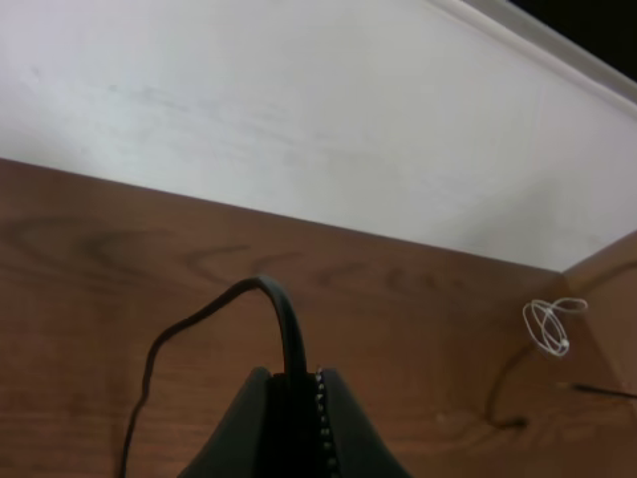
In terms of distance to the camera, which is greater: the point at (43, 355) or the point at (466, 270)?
point at (466, 270)
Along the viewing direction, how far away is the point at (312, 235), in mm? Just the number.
673
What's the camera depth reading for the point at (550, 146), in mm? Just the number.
648
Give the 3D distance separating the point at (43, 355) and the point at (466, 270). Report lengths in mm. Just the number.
709
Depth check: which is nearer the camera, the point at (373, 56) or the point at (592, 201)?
point at (373, 56)
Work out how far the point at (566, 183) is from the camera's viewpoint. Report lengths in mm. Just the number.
740
